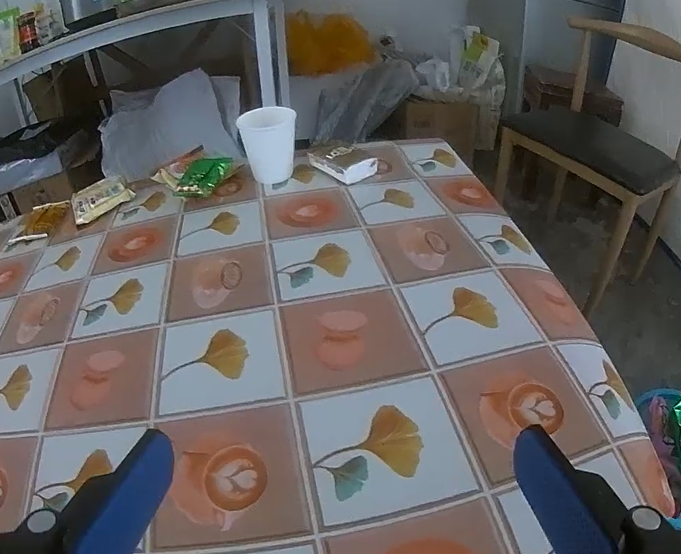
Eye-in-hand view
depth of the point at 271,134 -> 48.2 cm
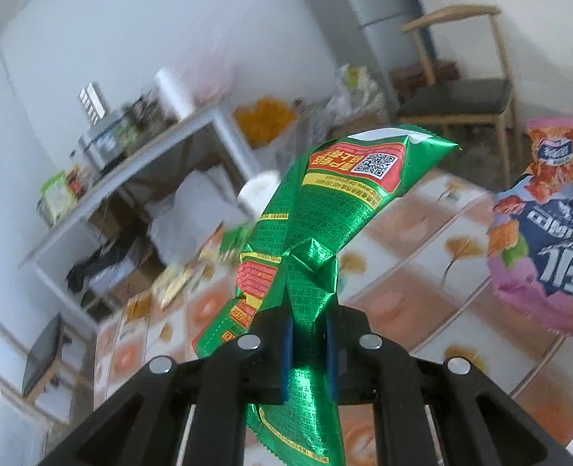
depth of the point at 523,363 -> 14.4 cm
